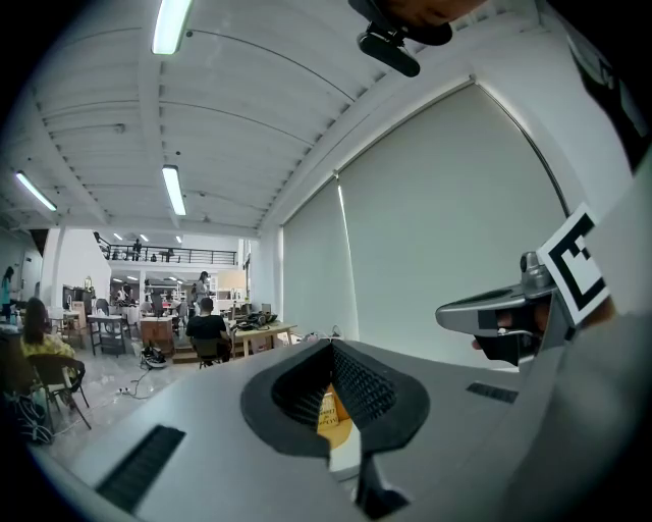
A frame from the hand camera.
| distance from camera to the surface at (216,181) | 181.7 centimetres |
| distance from camera to the surface at (457,268) | 80.4 centimetres |
| distance from camera to the surface at (427,338) | 92.6 centimetres |
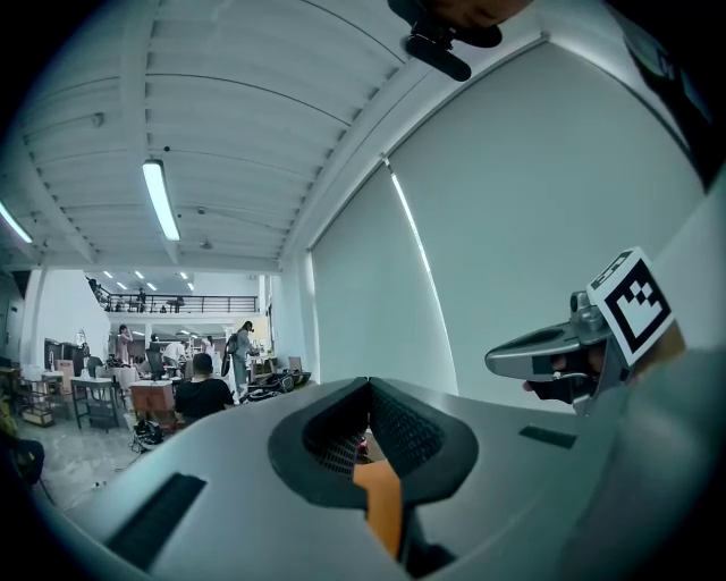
| distance from camera to the surface at (319,299) | 212.3 centimetres |
| distance from camera to the surface at (471,196) | 77.0 centimetres |
| distance from camera to the surface at (499,380) | 66.3 centimetres |
